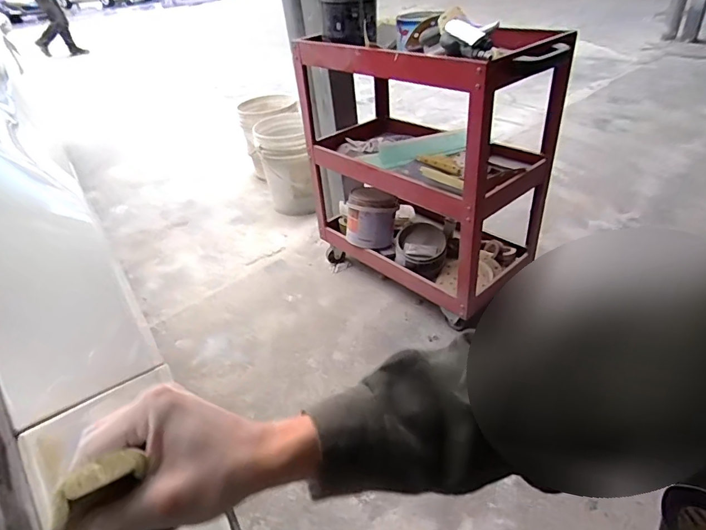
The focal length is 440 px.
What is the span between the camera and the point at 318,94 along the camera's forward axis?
1.424m

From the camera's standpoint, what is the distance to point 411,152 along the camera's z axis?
1309mm

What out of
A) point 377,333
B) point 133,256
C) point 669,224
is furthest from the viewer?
point 133,256

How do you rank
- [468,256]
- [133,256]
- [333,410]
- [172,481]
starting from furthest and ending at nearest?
1. [133,256]
2. [468,256]
3. [333,410]
4. [172,481]

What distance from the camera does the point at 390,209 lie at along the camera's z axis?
1.368 meters

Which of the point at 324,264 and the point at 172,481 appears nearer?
the point at 172,481

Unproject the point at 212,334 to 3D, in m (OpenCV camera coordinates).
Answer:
(-0.436, 0.218, 1.386)

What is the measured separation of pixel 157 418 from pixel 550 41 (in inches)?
40.34

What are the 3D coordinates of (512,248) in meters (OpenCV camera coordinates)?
(0.483, -0.051, 1.348)

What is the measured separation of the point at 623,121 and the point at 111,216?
8.401 ft

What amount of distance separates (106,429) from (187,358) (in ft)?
3.723

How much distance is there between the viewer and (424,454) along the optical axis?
319 mm

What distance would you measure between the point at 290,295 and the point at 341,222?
0.316 m

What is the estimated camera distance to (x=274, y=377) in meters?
1.246

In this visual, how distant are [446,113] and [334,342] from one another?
1.972m

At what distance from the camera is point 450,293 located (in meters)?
1.252

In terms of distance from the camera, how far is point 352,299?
1.471 m

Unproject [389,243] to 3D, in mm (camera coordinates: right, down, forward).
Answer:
(117, -69, 1426)

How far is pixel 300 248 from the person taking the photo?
176.3 cm

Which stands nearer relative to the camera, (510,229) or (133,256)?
(510,229)

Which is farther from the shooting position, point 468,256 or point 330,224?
point 330,224

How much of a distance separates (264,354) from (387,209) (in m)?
0.573

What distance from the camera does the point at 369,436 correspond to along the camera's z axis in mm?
303
